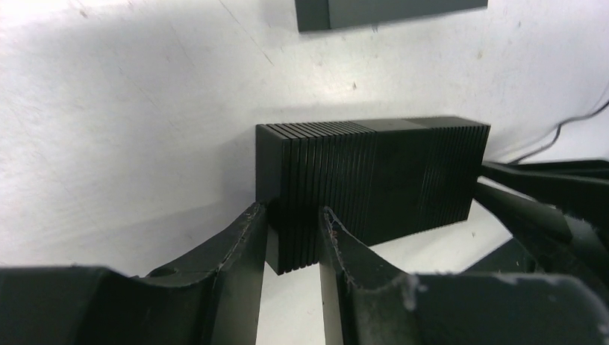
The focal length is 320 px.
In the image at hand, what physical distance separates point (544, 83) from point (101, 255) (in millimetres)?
333

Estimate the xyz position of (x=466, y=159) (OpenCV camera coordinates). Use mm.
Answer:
(98, -8, 194)

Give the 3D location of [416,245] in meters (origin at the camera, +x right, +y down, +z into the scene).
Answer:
(0.086, 0.056, 0.247)

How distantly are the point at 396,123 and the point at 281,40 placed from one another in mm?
76

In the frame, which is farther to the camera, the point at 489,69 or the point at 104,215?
the point at 489,69

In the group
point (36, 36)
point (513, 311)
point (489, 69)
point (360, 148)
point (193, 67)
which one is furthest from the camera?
point (489, 69)

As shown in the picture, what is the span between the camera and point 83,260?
0.130 metres

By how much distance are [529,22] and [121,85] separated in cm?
26.6

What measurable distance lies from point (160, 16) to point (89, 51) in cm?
2.7

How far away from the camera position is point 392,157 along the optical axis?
16.3 cm

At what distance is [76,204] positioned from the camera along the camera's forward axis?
0.402 feet

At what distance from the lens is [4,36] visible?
0.323ft

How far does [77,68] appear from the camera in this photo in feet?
0.359

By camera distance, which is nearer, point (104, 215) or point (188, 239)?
point (104, 215)

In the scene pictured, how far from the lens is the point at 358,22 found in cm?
13.1

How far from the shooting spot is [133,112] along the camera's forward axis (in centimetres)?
12.2

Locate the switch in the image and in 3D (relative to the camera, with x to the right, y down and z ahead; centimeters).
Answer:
[392,178], at (4.6, 0.3, 16.8)

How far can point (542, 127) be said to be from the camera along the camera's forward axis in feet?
0.950
